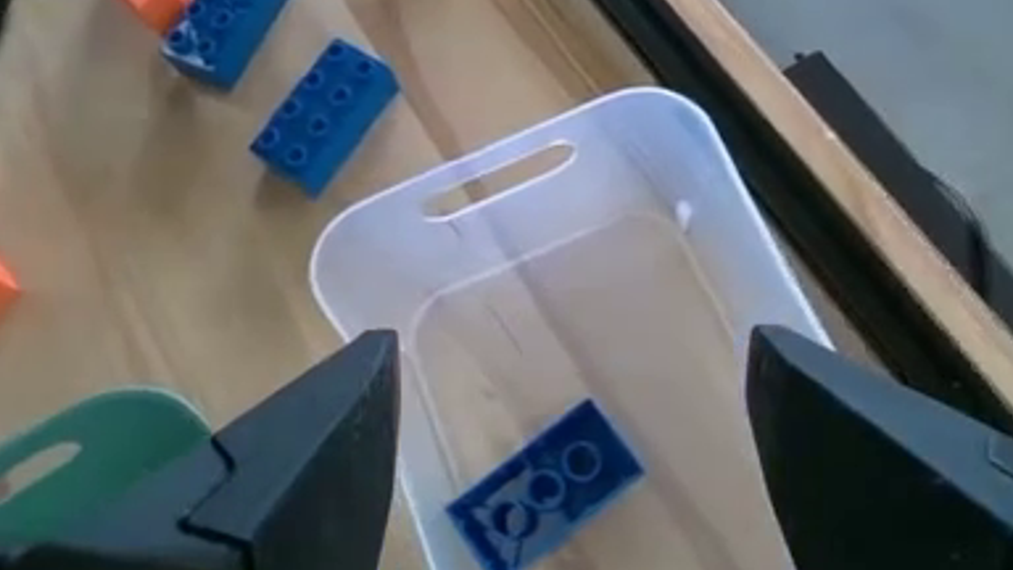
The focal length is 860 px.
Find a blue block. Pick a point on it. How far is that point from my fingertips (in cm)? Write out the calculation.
Where the fingertips would meet: pixel (583, 363), depth ≈ 10.9 cm
Blue block: pixel (518, 515), depth ≈ 29.4 cm
Ahead = object depth − fingertip depth = 29.4 − 10.9 = 18.5 cm
Right of the fingertips ≈ -0.4 cm
Down from the fingertips ≈ 8.4 cm
Total distance = √(ahead² + right² + down²) = √(18.5² + (-0.4)² + 8.4²) = 20.3 cm
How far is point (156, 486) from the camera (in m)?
0.067
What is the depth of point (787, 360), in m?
0.094
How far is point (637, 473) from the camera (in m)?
0.295
